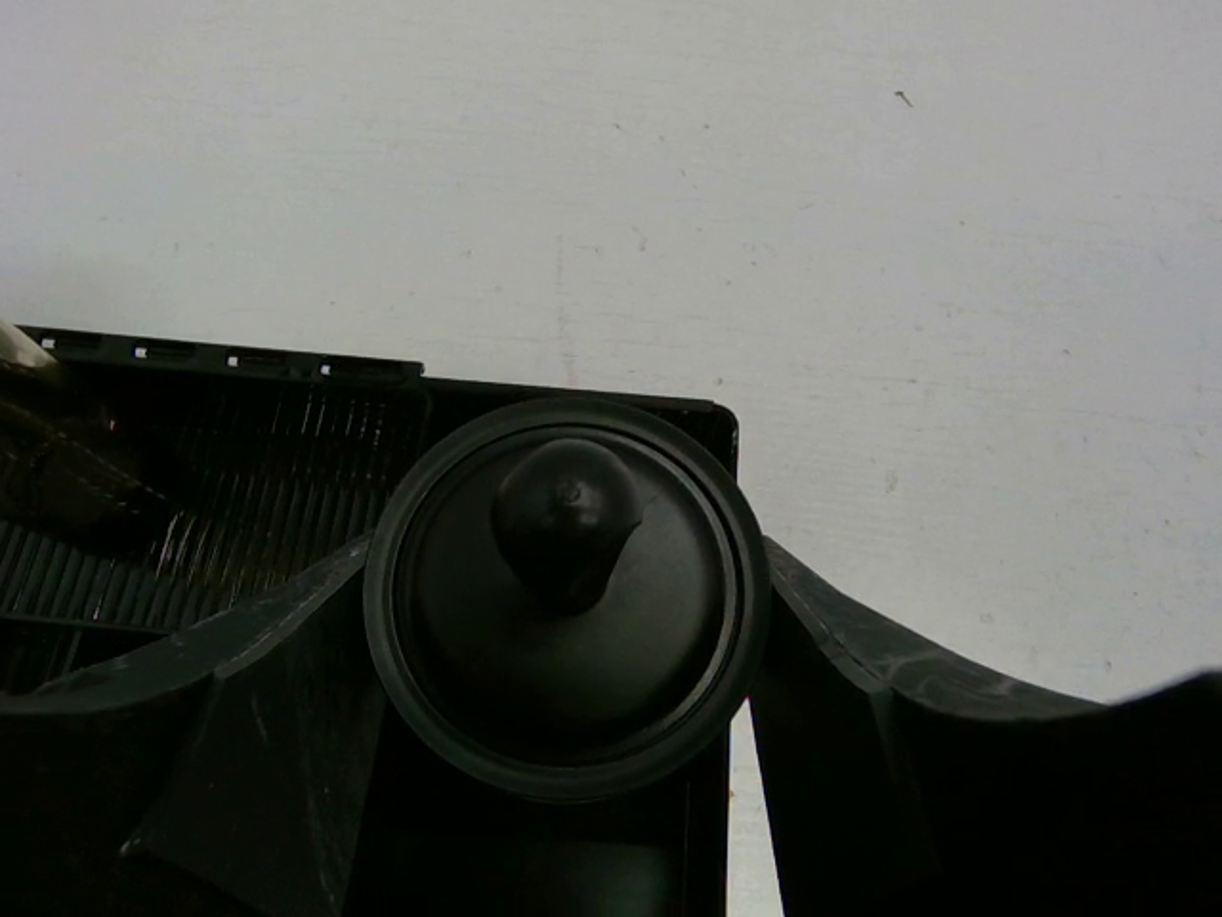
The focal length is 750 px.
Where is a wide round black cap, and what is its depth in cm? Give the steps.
Position in the image: (568, 640)
Edge pixels: (467, 772), (667, 422)
Apparent size = sqrt((667 - 467)^2 + (772 - 422)^2) = 403 px
Actual size: about 5.8 cm
Depth = focal length * actual size / apparent size = 750 * 5.8 / 403 = 10.8 cm
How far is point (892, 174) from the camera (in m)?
0.309
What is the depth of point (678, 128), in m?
0.312
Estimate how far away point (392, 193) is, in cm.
29.5
